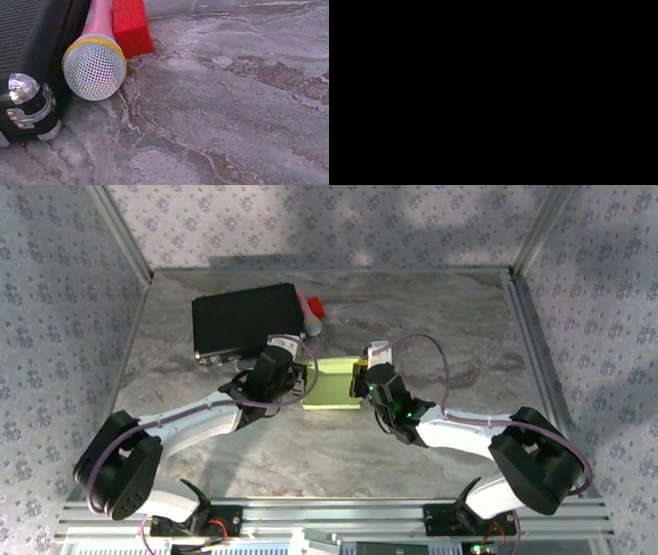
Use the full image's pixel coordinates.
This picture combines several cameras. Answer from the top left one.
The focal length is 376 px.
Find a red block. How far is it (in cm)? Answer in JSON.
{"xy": [132, 24], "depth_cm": 33.1}
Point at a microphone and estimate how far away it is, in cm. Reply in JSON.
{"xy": [93, 63], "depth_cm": 28.4}
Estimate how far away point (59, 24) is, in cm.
31.4
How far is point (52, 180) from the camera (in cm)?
27.8
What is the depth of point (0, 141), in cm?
29.0
